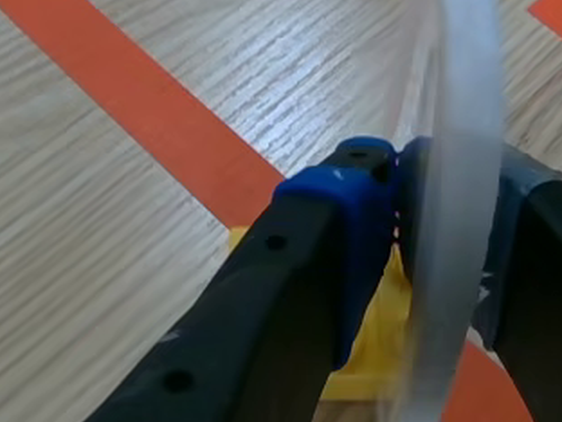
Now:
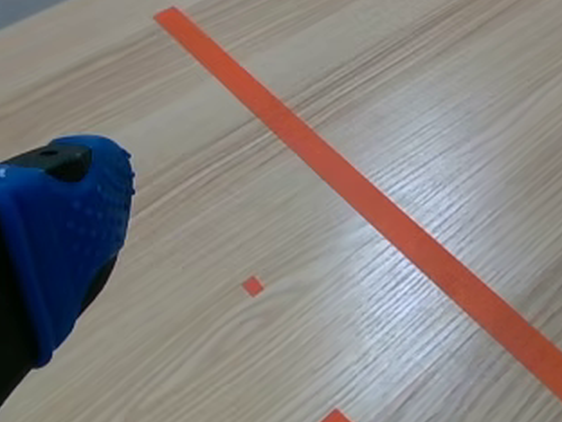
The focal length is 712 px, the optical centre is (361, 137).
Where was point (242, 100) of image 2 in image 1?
out of view
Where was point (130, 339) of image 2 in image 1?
out of view
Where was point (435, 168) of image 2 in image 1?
out of view
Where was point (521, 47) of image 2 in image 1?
out of view
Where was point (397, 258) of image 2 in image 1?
[125, 154]
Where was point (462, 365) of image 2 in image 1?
hidden
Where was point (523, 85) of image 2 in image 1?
out of view
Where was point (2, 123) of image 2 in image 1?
out of view
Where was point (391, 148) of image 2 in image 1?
out of view
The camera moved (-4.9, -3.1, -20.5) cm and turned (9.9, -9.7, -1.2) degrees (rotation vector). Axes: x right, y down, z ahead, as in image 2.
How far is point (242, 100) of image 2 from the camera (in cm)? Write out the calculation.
In image 1: out of view, so can't triangulate
Depth ≈ 47.3 cm
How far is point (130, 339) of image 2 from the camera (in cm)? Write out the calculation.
In image 1: out of view, so can't triangulate
Depth ≈ 36.0 cm
